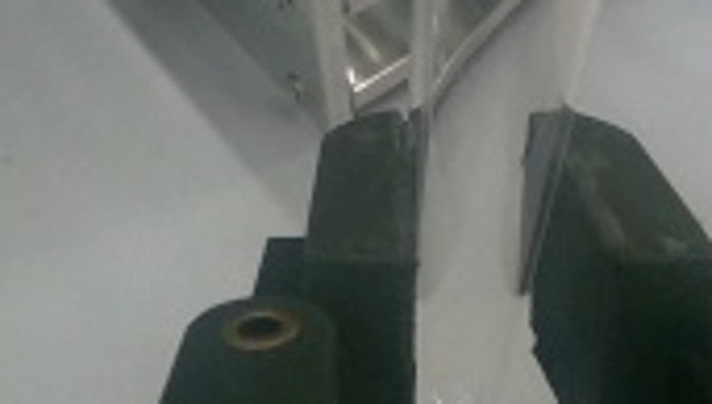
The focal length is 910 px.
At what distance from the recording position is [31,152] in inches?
8.69

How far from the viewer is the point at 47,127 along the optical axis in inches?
8.86

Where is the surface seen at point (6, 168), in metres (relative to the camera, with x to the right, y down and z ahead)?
(-0.082, -0.008, 0.218)

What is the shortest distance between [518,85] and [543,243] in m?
0.020

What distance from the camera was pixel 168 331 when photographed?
0.629ft

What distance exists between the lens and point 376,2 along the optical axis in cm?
19.1

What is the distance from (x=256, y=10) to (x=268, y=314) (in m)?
0.149

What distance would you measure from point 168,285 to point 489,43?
143mm

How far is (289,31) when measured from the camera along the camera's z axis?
202 mm

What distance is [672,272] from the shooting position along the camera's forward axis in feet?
0.237

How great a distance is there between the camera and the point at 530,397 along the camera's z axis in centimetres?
17.8

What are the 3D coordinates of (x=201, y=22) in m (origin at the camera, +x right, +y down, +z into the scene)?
(-0.041, -0.048, 0.243)

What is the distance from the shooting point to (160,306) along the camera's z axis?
19.5 cm

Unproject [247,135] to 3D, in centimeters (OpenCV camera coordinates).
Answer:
(-2.6, -1.6, 22.1)

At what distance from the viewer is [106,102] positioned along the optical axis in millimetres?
229

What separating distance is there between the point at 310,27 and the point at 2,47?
97 millimetres
